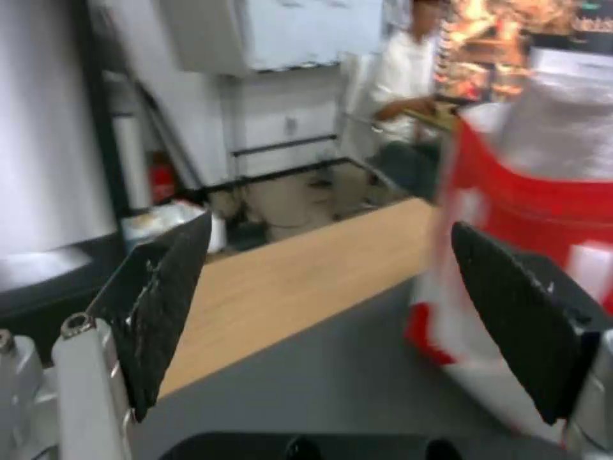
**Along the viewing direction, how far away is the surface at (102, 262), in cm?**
It's 51.3 centimeters away.

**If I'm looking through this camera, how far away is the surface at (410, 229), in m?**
Around 0.789 meters.

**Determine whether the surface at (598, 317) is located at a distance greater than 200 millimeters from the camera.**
no

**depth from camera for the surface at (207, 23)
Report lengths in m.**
Roughly 1.473 meters from the viewpoint.

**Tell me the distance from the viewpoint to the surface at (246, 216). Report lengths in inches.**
It's about 99.0 inches away.

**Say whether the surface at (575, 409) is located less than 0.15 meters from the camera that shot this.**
yes

